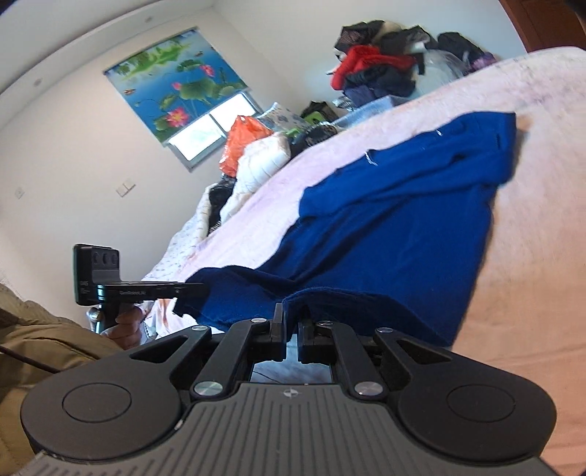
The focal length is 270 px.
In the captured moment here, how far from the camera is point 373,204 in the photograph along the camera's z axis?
411 millimetres

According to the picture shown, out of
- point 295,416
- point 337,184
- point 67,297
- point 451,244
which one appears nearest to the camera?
point 295,416

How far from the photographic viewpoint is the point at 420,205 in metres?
0.324

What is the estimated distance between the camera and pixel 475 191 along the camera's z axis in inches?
10.31

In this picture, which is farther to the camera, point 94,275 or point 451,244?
point 94,275

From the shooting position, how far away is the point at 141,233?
2220 mm

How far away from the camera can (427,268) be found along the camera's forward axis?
0.241 meters

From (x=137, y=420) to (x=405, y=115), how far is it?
84.3 cm

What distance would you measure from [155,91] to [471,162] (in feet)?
9.488

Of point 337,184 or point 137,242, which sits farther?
point 137,242

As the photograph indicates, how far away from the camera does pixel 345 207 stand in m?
0.465

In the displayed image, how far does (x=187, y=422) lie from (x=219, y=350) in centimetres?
3.1

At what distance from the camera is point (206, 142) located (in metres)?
2.571

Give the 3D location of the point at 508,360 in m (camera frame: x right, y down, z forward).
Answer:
(0.145, 0.077, 0.125)

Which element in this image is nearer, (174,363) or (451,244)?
(174,363)

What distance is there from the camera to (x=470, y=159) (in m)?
0.300

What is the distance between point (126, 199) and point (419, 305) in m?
2.543

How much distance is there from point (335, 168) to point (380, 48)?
170.4 cm

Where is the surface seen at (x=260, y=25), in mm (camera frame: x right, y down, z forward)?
(-351, -2625, 2463)

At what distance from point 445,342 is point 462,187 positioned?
8.05 inches

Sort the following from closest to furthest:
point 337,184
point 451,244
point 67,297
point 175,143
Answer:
point 451,244, point 337,184, point 67,297, point 175,143

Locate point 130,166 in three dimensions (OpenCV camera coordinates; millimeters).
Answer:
(-1477, -725, 2143)

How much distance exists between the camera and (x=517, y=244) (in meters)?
0.181
